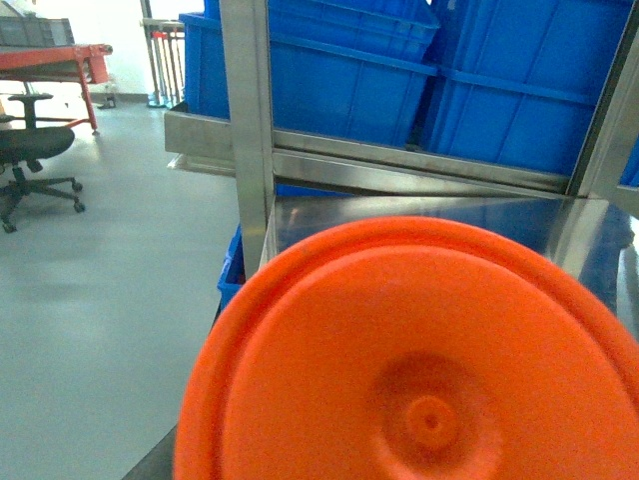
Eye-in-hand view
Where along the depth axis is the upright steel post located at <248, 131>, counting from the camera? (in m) around 0.655 m
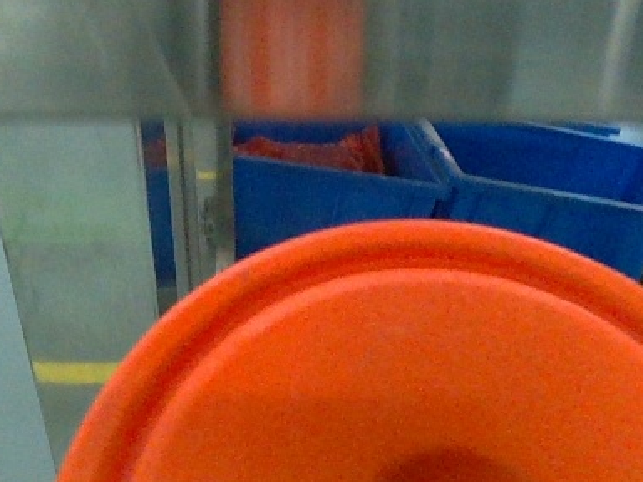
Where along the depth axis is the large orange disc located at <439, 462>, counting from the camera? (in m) around 0.078 m
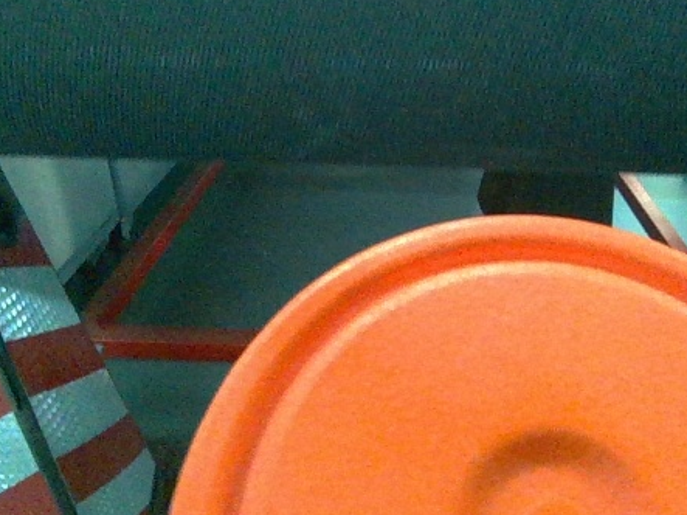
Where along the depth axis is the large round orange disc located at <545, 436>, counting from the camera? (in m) around 0.079 m
